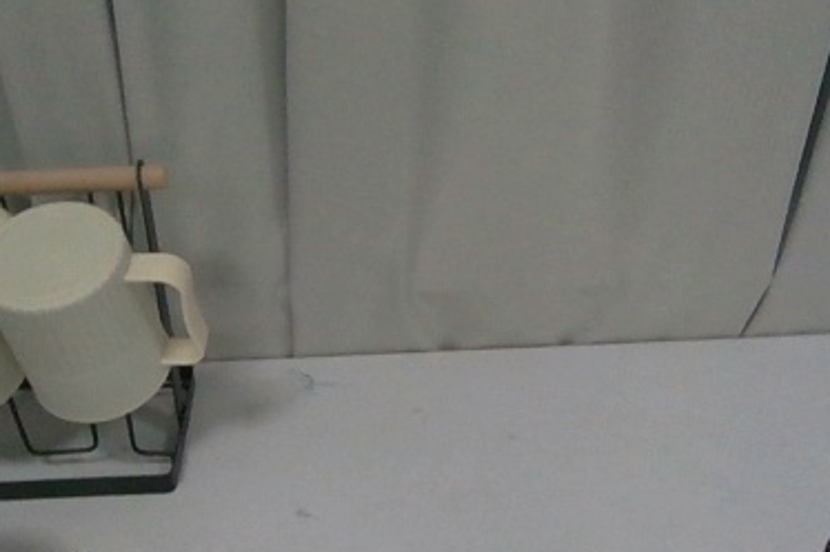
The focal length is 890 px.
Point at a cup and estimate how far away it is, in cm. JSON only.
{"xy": [63, 282], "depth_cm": 42.5}
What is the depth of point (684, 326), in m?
0.652
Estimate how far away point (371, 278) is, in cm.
61.0
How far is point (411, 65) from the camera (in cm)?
52.0
